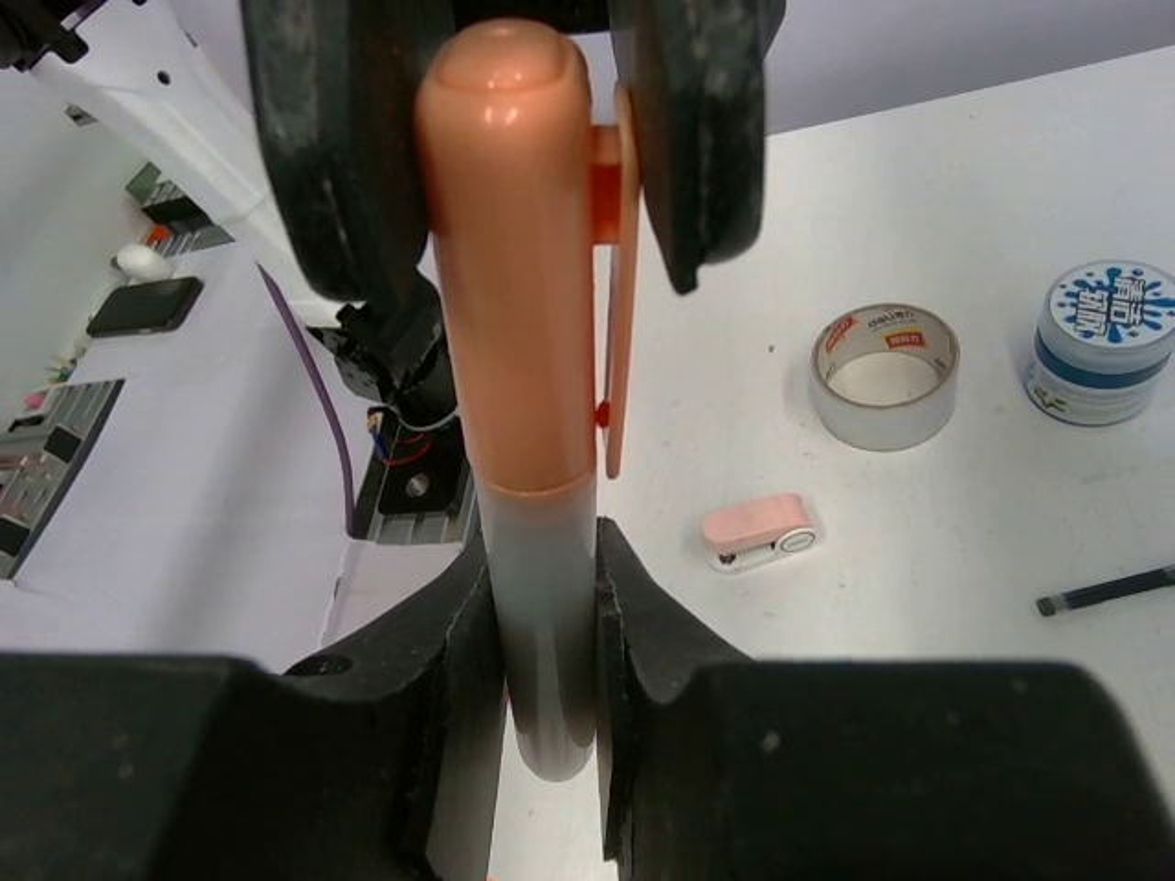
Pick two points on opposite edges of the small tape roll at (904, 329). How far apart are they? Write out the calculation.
True size ≈ 9.5 cm
Opposite edges: (885, 303), (885, 450)
Size in the image = 450 − 303 = 147 px
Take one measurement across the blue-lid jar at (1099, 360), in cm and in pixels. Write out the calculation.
True size ≈ 9.1 cm
Opposite edges: (1084, 424), (1125, 260)
Size in the image = √((1125 − 1084)² + (424 − 260)²) = 169 px
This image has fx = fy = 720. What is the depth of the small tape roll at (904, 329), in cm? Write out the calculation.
Distance from the camera = focal length × true size ÷ size in the image = 720 × 9.5 ÷ 147 = 46.5 cm
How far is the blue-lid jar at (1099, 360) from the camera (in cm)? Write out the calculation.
Distance from the camera = focal length × true size ÷ size in the image = 720 × 9.1 ÷ 169 = 38.8 cm
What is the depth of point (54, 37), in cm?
32.9
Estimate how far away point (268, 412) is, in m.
0.689
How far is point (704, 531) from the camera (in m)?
0.417
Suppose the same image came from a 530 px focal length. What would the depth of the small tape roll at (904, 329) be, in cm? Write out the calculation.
Distance from the camera = focal length × true size ÷ size in the image = 530 × 9.5 ÷ 147 = 34.3 cm
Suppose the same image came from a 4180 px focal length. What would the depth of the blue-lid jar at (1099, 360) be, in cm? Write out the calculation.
Distance from the camera = focal length × true size ÷ size in the image = 4180 × 9.1 ÷ 169 = 225.1 cm
